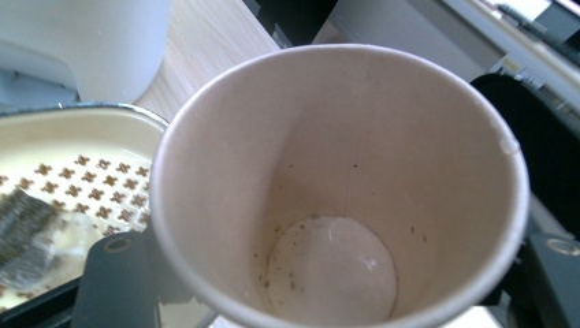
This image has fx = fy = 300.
Checking: how far is the spot at 115,81 from my camera right now?
Answer:
11.5 inches
depth from camera for the cup near 342,170
Answer:
6.0 inches
What distance is the spot at 464,49 from the camera at?
Answer:
50.9 inches
what depth is the spot at 93,241 at
Answer:
6.0 inches
How long would a straight line from the cup near 342,170 to the spot at 93,241 be?
Answer:
5.3 inches
Say the depth of the spot at 127,224.
Answer:
6.5 inches
what depth is the spot at 480,56 at
Answer:
49.3 inches
